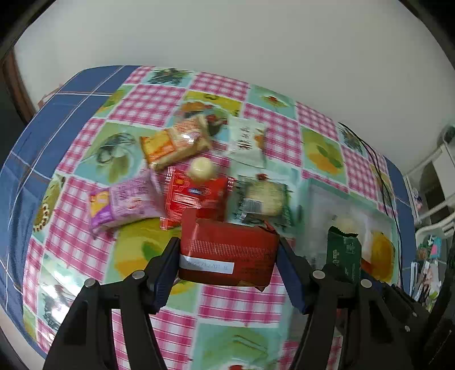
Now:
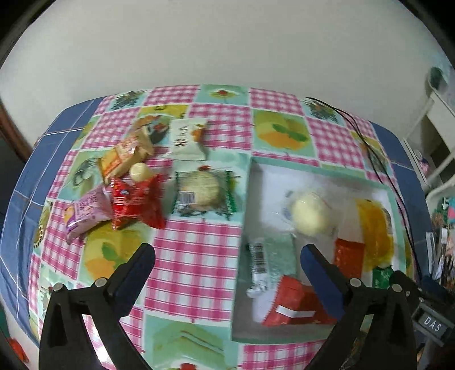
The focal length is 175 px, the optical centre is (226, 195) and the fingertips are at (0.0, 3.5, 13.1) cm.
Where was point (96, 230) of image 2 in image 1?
[135, 225]
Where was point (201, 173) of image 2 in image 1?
[266, 183]
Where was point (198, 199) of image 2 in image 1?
[265, 210]
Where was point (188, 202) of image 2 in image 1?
[255, 211]
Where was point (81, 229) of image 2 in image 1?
[116, 223]
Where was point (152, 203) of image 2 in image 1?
[220, 207]
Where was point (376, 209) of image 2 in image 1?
[385, 239]
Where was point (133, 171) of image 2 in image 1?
[197, 165]
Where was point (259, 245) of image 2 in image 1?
[314, 258]
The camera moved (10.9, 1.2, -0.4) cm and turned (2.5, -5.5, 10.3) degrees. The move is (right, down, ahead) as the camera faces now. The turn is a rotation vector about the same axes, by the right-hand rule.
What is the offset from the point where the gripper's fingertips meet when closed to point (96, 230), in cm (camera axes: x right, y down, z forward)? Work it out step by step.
In image 1: (135, 225)
Lens distortion: too large to triangulate
Depth by eye ≈ 20.7 cm
Right of the camera ≈ -19.5 cm
Down from the camera ≈ 5.2 cm
Offset = (right, down, depth) − fingertips = (-19.5, 5.2, 20.7) − (0.0, 3.5, 13.1) = (-19.5, 1.7, 7.6) cm
If I closed now, would that point be between the fingertips? no
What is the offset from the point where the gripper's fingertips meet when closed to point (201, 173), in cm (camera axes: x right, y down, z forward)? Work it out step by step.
In image 1: (266, 183)
Lens distortion: small
With the camera's turn undone = (266, 183) rotated by (-2.5, 5.5, -10.3) degrees = (282, 182)
Parallax in x = 282 − 201 = 81 px
Pixels from centre = 282 − 226 = 56 px
Depth = (focal length × move right − pixels from centre × move ahead) ÷ parallax = (175 × 10.9 − 56 × (-0.4)) ÷ 81 = (1907.5 − (-22.4)) ÷ 81 = 1929.9 ÷ 81 = 23.8 cm
Right of the camera = (x − centre x) × depth ÷ focal length = (201 − 226) × 23.8 ÷ 175 = -3.4 cm
Down from the camera = (y − centre y) × depth ÷ focal length = (173 − 195) × 23.8 ÷ 175 = -3.0 cm
Offset = (right, down, depth) − fingertips = (-3.4, -3.0, 23.8) − (0.0, 3.5, 13.1) = (-3.4, -6.5, 10.7) cm
If I closed now, would that point be between the fingertips? no
